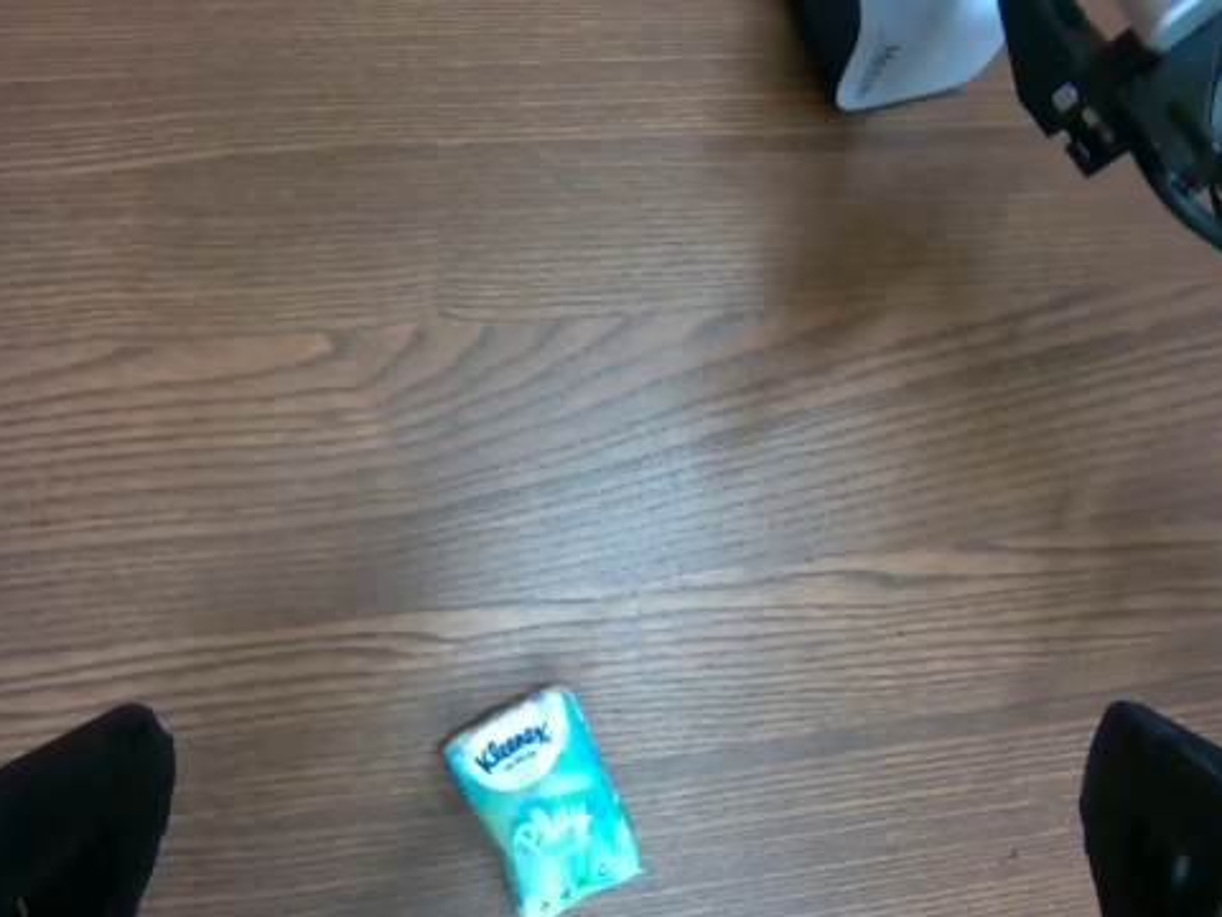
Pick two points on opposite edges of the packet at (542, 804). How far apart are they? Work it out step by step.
True span ≈ 4.6 cm
Opposite edges: (489, 830), (606, 775)
Apparent span = √((606 − 489)² + (830 − 775)²) = 129 px
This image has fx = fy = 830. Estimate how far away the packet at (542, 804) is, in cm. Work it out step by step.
Depth = focal length × true span / apparent span = 830 × 4.6 / 129 = 29.6 cm
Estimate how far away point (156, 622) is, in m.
0.323
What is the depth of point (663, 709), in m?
0.345
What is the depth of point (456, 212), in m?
0.375
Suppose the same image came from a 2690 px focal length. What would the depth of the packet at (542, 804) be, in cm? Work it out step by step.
Depth = focal length × true span / apparent span = 2690 × 4.6 / 129 = 95.9 cm
